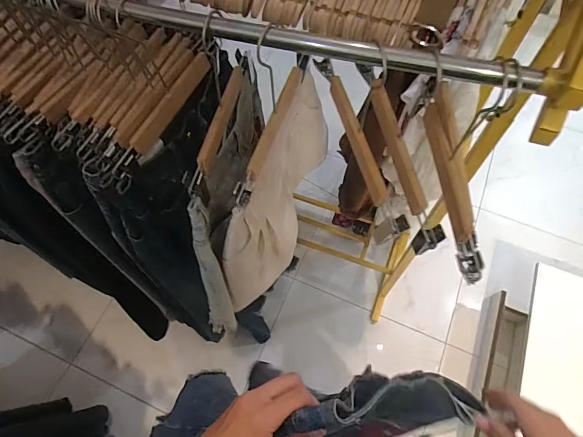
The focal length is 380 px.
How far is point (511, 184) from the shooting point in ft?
5.318

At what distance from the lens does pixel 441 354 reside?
1.348 metres

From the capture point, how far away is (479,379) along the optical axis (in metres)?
1.246

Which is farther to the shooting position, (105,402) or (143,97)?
(105,402)

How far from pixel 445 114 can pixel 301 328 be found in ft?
3.457

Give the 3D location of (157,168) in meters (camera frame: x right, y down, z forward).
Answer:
(-0.213, -0.079, 0.605)

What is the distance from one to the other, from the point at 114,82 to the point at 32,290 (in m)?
1.128

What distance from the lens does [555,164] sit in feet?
5.313

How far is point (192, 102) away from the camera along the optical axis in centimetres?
62.8

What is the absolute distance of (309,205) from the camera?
1.542 metres

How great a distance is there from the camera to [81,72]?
61.6 centimetres

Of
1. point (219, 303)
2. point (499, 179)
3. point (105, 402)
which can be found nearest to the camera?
point (219, 303)

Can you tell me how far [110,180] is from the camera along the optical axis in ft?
1.803

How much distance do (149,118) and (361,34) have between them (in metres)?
0.428

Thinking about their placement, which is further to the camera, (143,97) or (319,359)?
(319,359)

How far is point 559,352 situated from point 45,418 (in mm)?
1427

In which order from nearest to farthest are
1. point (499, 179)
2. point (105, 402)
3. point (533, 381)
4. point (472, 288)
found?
point (533, 381)
point (105, 402)
point (472, 288)
point (499, 179)

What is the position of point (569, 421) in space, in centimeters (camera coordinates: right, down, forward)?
(73.7, 53.7, 100.7)

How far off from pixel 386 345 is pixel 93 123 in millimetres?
1178

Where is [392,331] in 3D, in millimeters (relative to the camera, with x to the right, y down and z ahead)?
(365, 410, 1378)

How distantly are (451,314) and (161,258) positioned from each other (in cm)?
112.9

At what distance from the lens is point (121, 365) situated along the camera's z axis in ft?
4.402

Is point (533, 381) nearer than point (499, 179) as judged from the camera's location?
Yes
